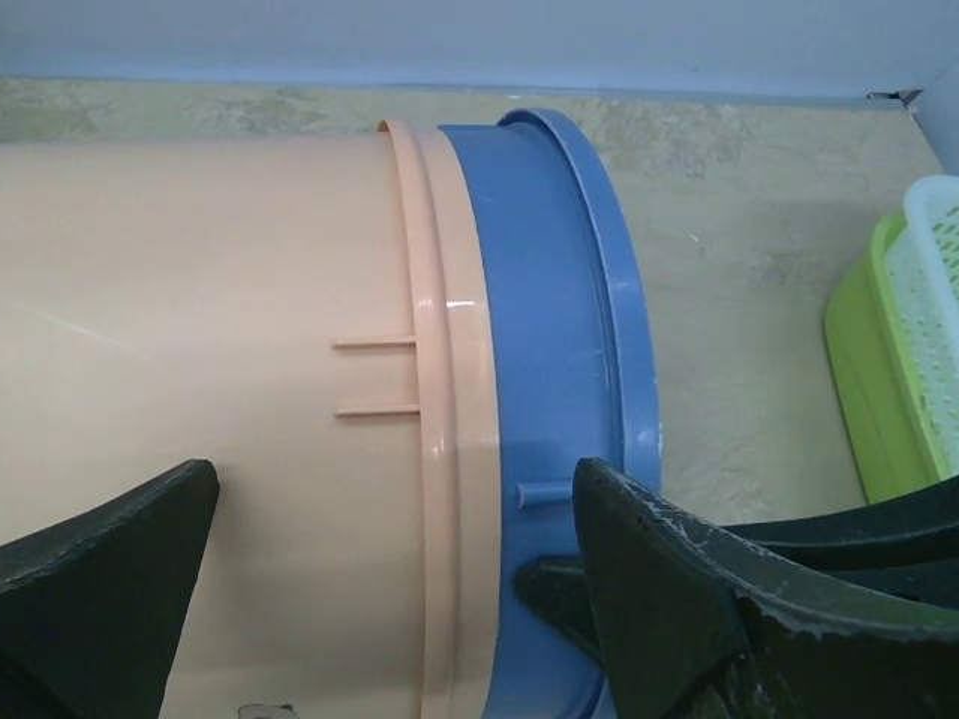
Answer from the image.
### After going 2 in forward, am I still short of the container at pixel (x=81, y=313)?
no

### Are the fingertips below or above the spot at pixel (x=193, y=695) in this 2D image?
above

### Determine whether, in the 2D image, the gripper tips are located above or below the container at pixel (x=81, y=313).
below

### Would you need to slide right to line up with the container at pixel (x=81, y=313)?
no

